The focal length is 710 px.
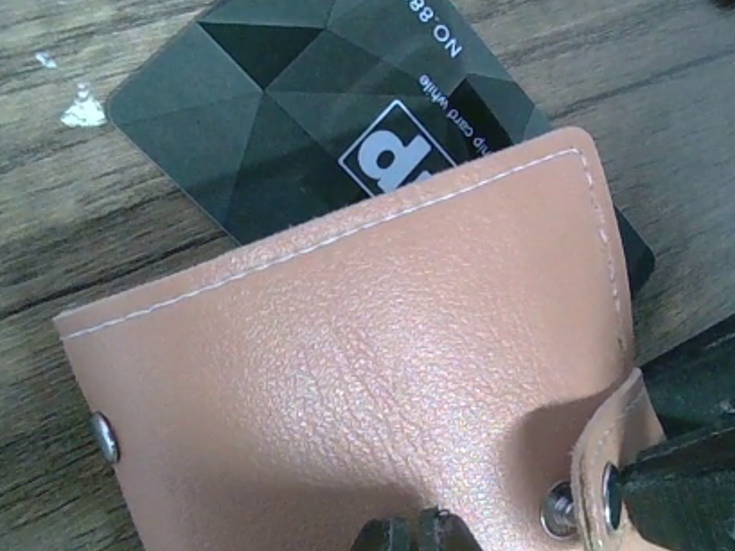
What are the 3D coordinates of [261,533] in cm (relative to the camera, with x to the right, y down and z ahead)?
(-1.3, 3.2, 8.8)

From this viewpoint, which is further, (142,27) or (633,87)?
(633,87)

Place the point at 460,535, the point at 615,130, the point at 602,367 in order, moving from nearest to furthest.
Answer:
the point at 460,535 → the point at 602,367 → the point at 615,130

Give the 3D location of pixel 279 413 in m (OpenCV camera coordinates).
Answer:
(-0.011, 0.017, 0.088)

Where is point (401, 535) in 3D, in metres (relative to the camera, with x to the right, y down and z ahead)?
(0.004, 0.031, 0.083)

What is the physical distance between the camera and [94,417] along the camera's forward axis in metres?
0.08

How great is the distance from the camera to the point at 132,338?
84 millimetres

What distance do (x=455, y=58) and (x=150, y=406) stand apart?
0.07 metres

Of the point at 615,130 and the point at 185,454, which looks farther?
the point at 615,130

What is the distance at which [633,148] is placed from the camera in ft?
0.43

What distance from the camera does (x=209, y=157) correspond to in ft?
0.34

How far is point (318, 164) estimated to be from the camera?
4.25 inches

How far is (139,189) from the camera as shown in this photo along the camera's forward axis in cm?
9.9

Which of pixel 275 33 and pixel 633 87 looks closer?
pixel 275 33

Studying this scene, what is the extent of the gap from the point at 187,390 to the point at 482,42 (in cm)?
7.5

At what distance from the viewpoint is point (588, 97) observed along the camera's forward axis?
128mm

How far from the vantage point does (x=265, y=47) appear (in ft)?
0.35

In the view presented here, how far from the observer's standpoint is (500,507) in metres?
0.10

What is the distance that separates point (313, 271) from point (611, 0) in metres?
0.08

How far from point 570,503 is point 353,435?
0.04m

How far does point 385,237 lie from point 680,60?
84 millimetres

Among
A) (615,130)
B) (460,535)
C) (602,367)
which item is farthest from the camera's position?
(615,130)

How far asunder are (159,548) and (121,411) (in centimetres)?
1.8
